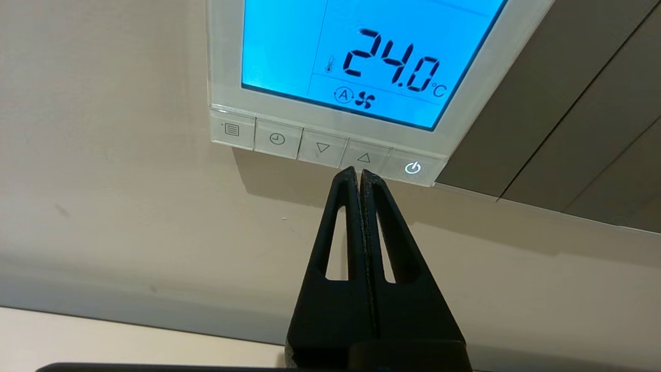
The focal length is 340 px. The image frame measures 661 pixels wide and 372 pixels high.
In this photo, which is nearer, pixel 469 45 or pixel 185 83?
pixel 469 45

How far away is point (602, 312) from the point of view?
0.784 ft

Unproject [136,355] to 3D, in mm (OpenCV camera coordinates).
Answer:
(-132, 112, 225)

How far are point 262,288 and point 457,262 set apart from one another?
5.31 inches

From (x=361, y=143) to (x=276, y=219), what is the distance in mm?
81

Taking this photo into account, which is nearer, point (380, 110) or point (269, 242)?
point (380, 110)

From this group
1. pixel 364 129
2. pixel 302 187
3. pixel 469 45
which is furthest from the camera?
pixel 302 187

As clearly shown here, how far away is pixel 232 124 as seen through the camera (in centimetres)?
11.7

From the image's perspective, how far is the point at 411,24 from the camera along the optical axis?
9.2 cm

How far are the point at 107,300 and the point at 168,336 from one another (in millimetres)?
66

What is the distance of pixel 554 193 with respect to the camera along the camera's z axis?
0.134m

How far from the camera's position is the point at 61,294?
253 millimetres

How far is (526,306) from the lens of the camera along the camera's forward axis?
238 millimetres

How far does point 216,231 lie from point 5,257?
162 millimetres

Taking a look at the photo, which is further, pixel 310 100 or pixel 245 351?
pixel 245 351

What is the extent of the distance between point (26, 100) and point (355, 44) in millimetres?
138

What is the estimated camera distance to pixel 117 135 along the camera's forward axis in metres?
0.146

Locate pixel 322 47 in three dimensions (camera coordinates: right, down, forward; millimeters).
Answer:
(-3, -42, 97)

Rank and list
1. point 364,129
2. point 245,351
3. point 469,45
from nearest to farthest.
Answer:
1. point 469,45
2. point 364,129
3. point 245,351

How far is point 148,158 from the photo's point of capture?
15.6 cm

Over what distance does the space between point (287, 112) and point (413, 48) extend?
4.4 cm

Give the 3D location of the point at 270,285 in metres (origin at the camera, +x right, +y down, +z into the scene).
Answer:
(-0.043, 0.067, 0.237)

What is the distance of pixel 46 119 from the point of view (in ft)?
0.466
